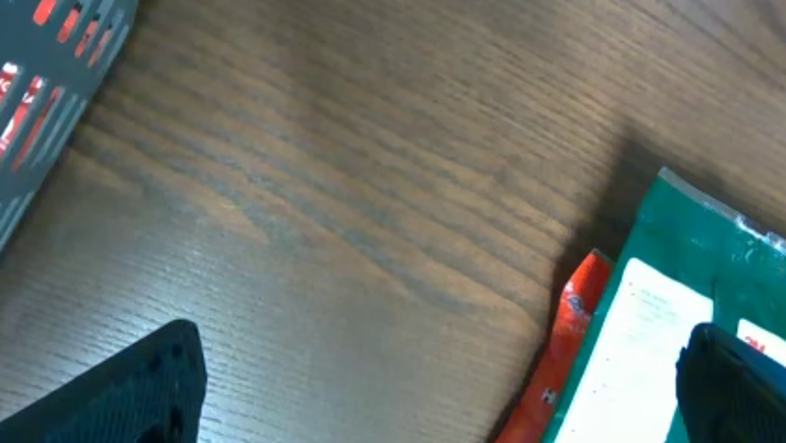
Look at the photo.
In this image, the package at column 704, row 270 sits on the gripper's right.
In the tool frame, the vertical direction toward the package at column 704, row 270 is down.
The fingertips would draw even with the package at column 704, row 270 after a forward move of 164 millimeters.
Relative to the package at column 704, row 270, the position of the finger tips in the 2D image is lower.
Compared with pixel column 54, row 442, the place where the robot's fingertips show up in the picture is higher.
